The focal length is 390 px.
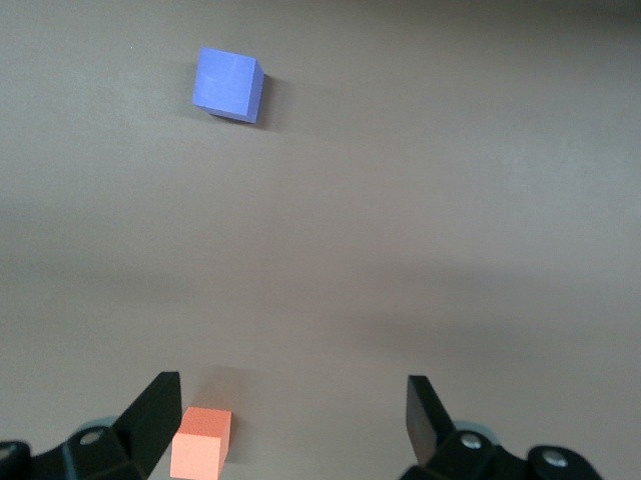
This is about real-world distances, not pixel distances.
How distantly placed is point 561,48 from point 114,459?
1.882ft

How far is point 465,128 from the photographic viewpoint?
0.474 m

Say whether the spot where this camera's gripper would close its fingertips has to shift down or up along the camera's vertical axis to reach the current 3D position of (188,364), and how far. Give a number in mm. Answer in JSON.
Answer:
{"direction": "down", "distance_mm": 107}

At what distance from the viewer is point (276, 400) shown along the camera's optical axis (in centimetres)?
53.2

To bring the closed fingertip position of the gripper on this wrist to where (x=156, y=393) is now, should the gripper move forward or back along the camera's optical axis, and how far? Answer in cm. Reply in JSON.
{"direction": "back", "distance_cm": 3.4}

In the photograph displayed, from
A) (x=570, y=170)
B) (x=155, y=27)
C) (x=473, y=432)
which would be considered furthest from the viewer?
(x=570, y=170)

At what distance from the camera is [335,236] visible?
494 millimetres

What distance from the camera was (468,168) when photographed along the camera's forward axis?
482 millimetres

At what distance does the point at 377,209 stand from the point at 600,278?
31.2cm

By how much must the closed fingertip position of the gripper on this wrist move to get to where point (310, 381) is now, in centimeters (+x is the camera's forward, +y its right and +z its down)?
(36.3, -0.6, 13.1)

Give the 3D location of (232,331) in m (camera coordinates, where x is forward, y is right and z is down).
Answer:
(0.514, -0.120, 0.120)

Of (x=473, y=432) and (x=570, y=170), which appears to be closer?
(x=473, y=432)

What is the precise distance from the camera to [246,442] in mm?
543

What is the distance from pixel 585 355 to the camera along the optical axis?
52.5 cm

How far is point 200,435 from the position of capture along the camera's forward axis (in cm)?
48.1

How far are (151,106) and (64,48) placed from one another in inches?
4.66

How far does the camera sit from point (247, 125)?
470mm

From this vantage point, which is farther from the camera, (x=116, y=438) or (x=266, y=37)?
(x=266, y=37)

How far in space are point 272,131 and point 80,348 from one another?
38.6 centimetres

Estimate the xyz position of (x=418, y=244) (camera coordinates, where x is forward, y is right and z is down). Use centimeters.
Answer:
(49.7, 12.2, 0.4)

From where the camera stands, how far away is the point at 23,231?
48.9 cm

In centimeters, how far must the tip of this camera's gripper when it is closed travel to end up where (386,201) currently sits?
35.4

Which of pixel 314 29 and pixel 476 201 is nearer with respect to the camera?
pixel 314 29

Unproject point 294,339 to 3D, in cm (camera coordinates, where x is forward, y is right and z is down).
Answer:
(51.7, -3.7, 13.1)

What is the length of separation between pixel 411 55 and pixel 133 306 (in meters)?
0.471

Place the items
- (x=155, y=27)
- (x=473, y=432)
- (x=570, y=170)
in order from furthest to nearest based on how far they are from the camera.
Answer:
(x=570, y=170) → (x=155, y=27) → (x=473, y=432)

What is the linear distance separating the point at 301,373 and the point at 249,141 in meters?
0.312
